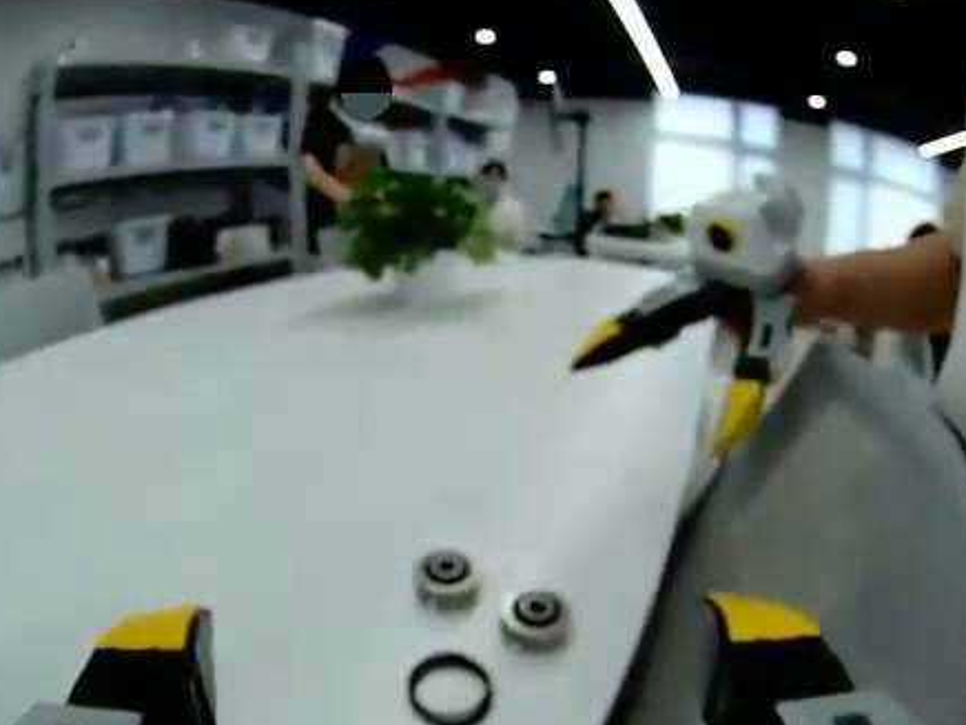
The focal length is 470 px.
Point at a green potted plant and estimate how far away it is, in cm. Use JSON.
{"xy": [408, 225], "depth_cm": 88.8}
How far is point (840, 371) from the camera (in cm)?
24.2
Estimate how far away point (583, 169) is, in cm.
199.9
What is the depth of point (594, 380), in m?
0.64
